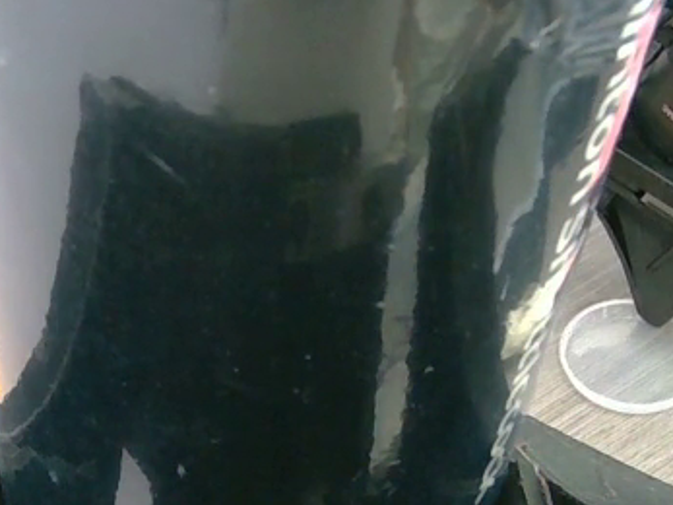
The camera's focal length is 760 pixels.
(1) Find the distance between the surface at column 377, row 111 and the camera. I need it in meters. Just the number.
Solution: 0.06
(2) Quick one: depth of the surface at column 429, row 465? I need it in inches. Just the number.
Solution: 3
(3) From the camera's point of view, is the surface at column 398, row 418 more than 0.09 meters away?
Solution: no
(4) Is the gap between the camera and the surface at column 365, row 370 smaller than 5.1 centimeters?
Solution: no
